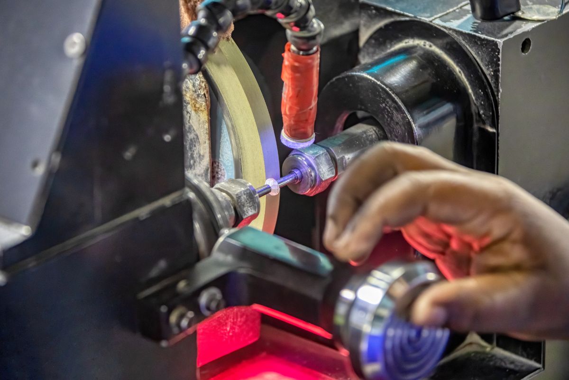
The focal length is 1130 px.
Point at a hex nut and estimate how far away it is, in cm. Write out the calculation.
Position in the image: (310, 169)
Opposite edges: (301, 148), (321, 191)
Apparent size = sqrt((321 - 301)^2 + (191 - 148)^2) = 47 px
Actual size ≈ 2.7 cm
Depth = focal length * actual size / apparent size = 1130 * 2.7 / 47 = 64.9 cm
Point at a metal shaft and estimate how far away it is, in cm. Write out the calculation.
Position in the image: (281, 182)
Opposite edges: (256, 193), (301, 173)
Apparent size = sqrt((301 - 256)^2 + (193 - 173)^2) = 49 px
Actual size ≈ 2.8 cm
Depth = focal length * actual size / apparent size = 1130 * 2.8 / 49 = 64.6 cm
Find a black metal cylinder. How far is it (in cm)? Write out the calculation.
Position in the image: (415, 93)
Opposite edges: (343, 73), (493, 114)
Apparent size = sqrt((493 - 343)^2 + (114 - 73)^2) = 156 px
Actual size ≈ 9.1 cm
Depth = focal length * actual size / apparent size = 1130 * 9.1 / 156 = 65.9 cm
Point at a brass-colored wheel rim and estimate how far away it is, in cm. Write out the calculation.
Position in the image: (246, 123)
Opposite edges: (222, 41), (273, 229)
Apparent size = sqrt((273 - 222)^2 + (229 - 41)^2) = 195 px
Actual size ≈ 11.2 cm
Depth = focal length * actual size / apparent size = 1130 * 11.2 / 195 = 64.9 cm
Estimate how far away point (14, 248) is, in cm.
44.6
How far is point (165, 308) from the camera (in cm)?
47.5
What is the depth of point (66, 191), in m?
0.453
